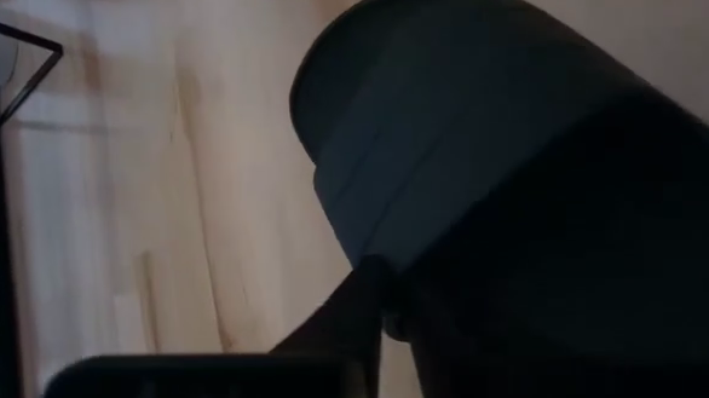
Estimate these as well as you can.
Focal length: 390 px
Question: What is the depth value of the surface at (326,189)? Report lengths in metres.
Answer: 0.135 metres

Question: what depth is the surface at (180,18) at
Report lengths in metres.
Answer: 0.275 metres

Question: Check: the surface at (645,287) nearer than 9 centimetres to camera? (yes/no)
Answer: no

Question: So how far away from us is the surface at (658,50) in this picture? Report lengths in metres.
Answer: 0.126 metres

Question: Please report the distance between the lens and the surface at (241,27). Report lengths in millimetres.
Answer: 240 millimetres

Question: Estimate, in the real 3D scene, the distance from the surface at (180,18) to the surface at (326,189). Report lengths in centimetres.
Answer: 21.7 centimetres

